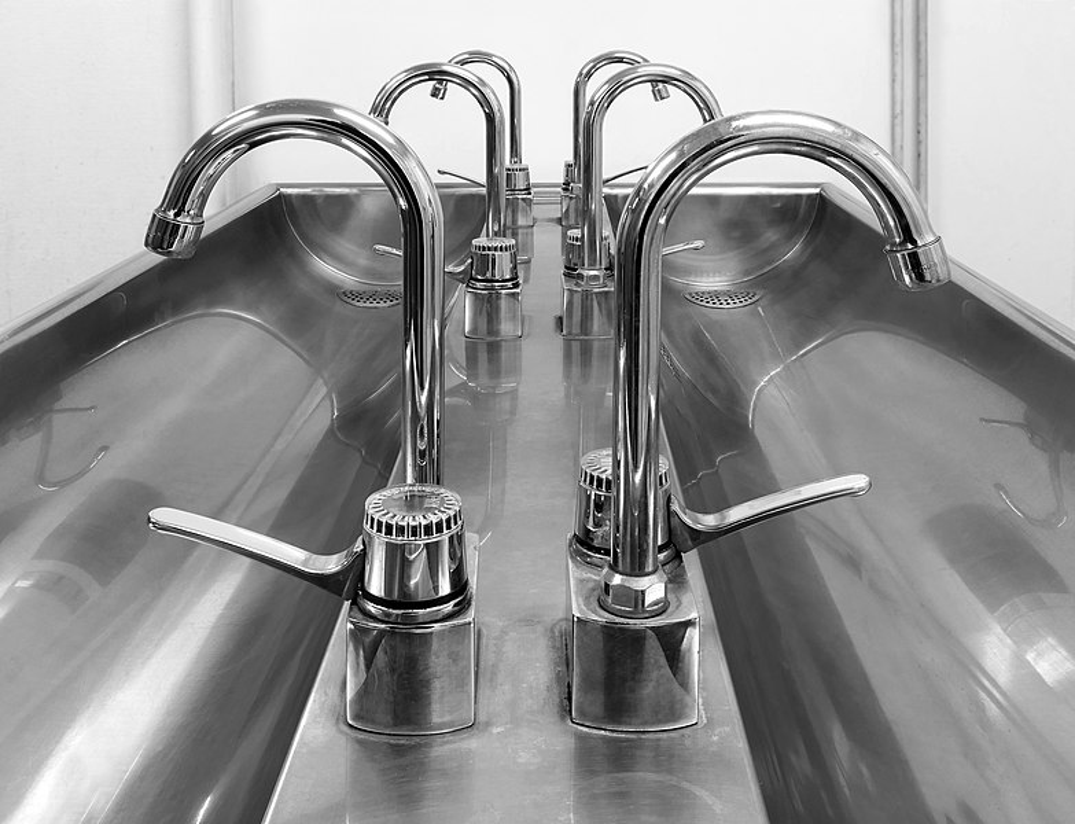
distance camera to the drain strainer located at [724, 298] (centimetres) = 219.2
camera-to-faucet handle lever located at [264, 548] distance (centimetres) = 90.0
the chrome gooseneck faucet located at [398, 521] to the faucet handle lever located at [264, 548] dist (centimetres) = 6.3
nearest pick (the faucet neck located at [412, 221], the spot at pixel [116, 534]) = faucet neck located at [412, 221]
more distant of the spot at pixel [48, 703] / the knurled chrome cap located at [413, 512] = spot at pixel [48, 703]
